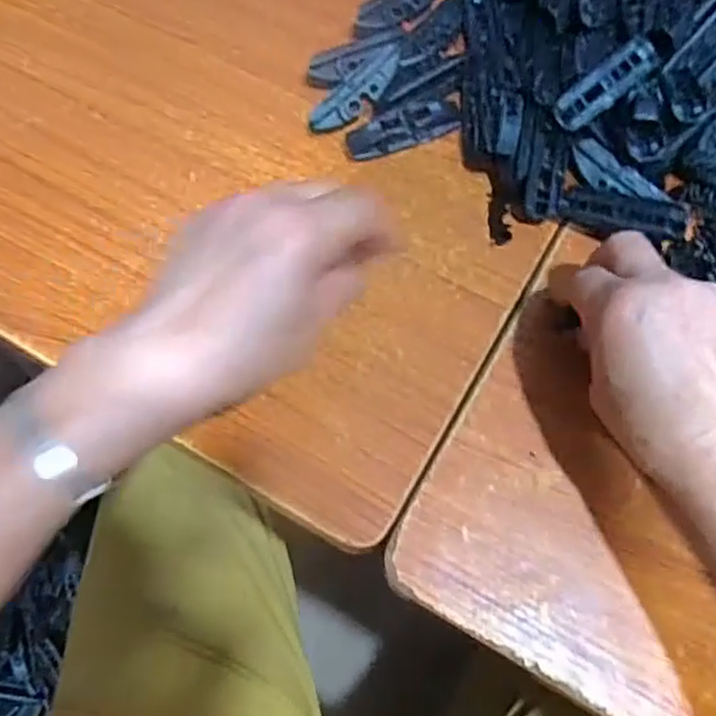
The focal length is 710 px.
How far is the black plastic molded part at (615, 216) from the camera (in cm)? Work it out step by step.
Opposite edges: (559, 205), (686, 226)
Physical span ≈ 7.4 cm
Span in pixels = sqrt((686 - 559)^2 + (226 - 205)^2) = 129 px
Depth = focal length * physical span / span in pixels = 710 * 7.4 / 129 = 40.7 cm
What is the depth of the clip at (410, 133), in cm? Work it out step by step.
Opposite edges: (346, 146), (459, 109)
Physical span ≈ 7.4 cm
Span in pixels = sqrt((459 - 346)^2 + (146 - 109)^2) = 119 px
Depth = focal length * physical span / span in pixels = 710 * 7.4 / 119 = 44.2 cm
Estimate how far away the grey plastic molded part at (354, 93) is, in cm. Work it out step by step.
Opposite edges: (311, 130), (399, 49)
Physical span ≈ 7.4 cm
Span in pixels = sqrt((399 - 311)^2 + (130 - 49)^2) = 120 px
Depth = focal length * physical span / span in pixels = 710 * 7.4 / 120 = 43.8 cm
